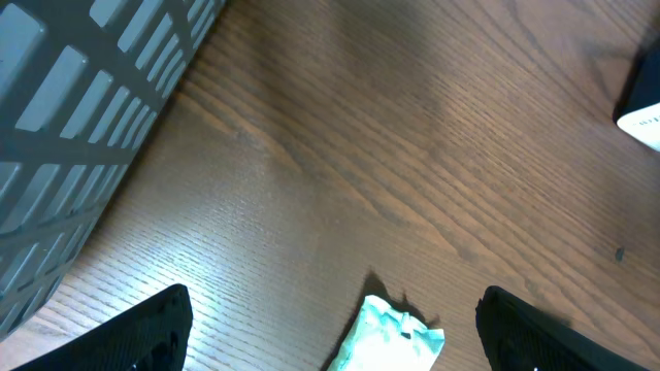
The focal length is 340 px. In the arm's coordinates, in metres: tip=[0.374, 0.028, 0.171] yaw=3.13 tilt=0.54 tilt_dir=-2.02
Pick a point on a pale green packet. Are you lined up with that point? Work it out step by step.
Pale green packet: pixel (390, 343)
Where the gripper would land: (276, 232)
Error right in the picture ≈ 0.089 m
Error up in the picture ≈ -0.087 m
Picture right, in the arm's axes = (cos(yaw), sin(yaw)) = (cos(3.13), sin(3.13)) = (-1.000, 0.012)
Picture up, in the arm's axes = (-sin(yaw), cos(yaw)) = (-0.012, -1.000)
Move = error right × picture right + error up × picture up = 0.089 × (-1.000, 0.012) + (-0.087) × (-0.012, -1.000) = (-0.088, 0.088) m
Goal = tip + move = (0.374, 0.028) + (-0.088, 0.088) = (0.286, 0.116) m
Distance to move = √((-0.088)² + 0.088²) = 0.124 m
Lined up (within 0.02 m)? 0.124 ≥ 0.02, so no
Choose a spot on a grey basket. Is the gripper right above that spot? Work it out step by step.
Grey basket: pixel (97, 55)
Where the gripper would land: (276, 232)
Error right in the picture ≈ -0.071 m
Error up in the picture ≈ 0.075 m
Picture right, in the arm's axes = (cos(yaw), sin(yaw)) = (cos(3.13), sin(3.13)) = (-1.000, 0.012)
Picture up, in the arm's axes = (-sin(yaw), cos(yaw)) = (-0.012, -1.000)
Move = error right × picture right + error up × picture up = -0.071 × (-1.000, 0.012) + 0.075 × (-0.012, -1.000) = (0.070, -0.076) m
Goal = tip + move = (0.374, 0.028) + (0.070, -0.076) = (0.444, -0.048) m
Distance to move = √(0.070² + (-0.076)²) = 0.103 m
Lined up (within 0.02 m)? 0.103 ≥ 0.02, so no
